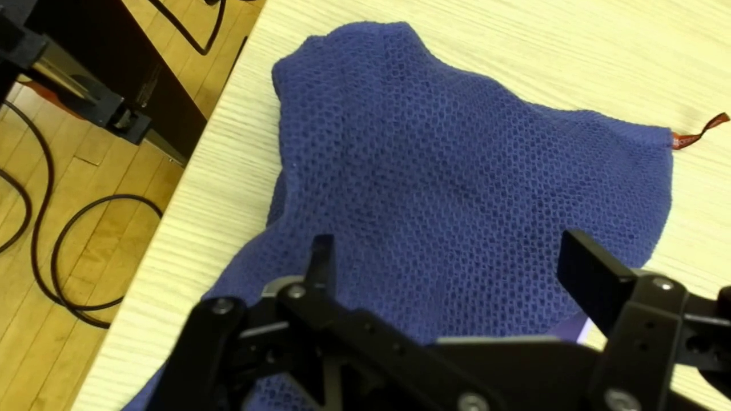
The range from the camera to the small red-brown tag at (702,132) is 318 mm.
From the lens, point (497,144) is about 219 mm away.
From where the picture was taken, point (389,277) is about 203 mm away.
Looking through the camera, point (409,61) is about 212 mm away.
